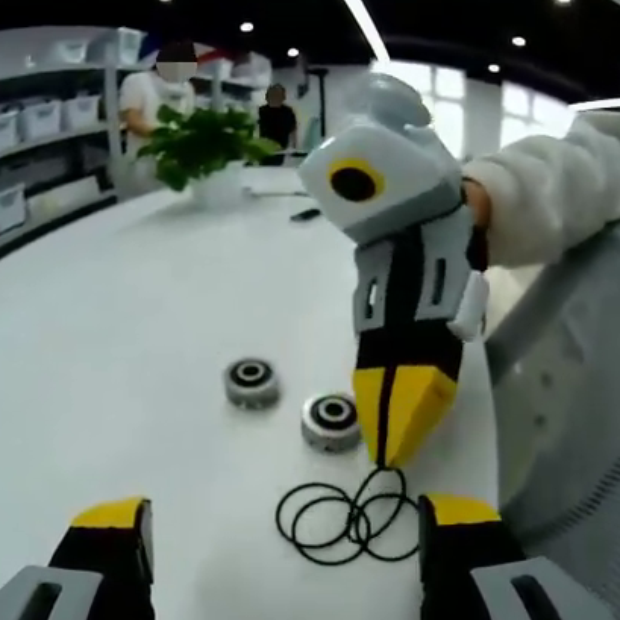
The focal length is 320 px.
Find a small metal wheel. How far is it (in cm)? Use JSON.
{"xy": [329, 419], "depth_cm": 19.9}
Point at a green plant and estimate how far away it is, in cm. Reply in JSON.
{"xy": [191, 146], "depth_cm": 64.0}
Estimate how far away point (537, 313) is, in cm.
23.7
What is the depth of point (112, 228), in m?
0.73
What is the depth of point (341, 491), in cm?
17.7
